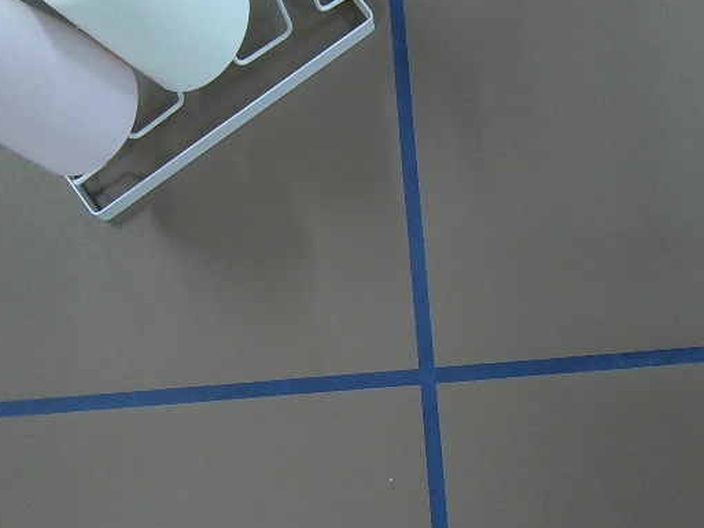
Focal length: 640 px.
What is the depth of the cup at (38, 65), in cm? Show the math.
Actual size ≈ 6.4 cm
Endpoints: (0, 141), (60, 22)
Size in pixels = √((60 - 0)² + (141 - 22)²) = 133 px
Distance from the camera = focal length · actual size / size in pixels = 640 · 6.4 / 133 = 30.8 cm
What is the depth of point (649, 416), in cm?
39.4
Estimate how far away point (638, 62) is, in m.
0.42
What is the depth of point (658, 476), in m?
0.39
